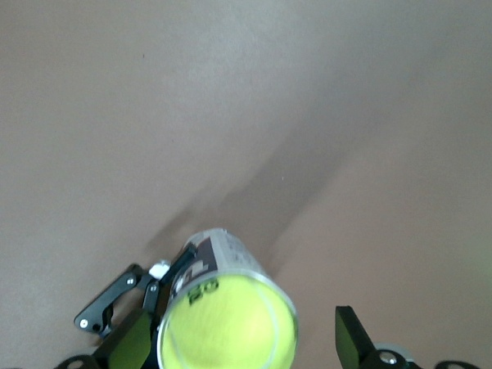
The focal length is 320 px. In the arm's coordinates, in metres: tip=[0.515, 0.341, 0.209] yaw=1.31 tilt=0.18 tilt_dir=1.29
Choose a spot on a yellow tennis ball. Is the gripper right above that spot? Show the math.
Yellow tennis ball: at (223, 335)
Where the gripper would land: (240, 302)
Gap right in the picture ≈ -0.010 m
Gap up in the picture ≈ -0.017 m
Picture right, in the arm's axes = (cos(yaw), sin(yaw)) = (cos(1.31), sin(1.31)) = (0.258, 0.966)
Picture up, in the arm's axes = (-sin(yaw), cos(yaw)) = (-0.966, 0.258)
Move = gap right · picture right + gap up · picture up = -0.010 · (0.258, 0.966) + (-0.017) · (-0.966, 0.258) = (0.014, -0.014) m
New position = tip + move = (0.515, 0.341) + (0.014, -0.014) = (0.529, 0.327) m
Distance to move = √(0.014² + (-0.014)²) = 0.01980 m
Lined up (within 0.02 m)? 0.01980 < 0.02, so yes
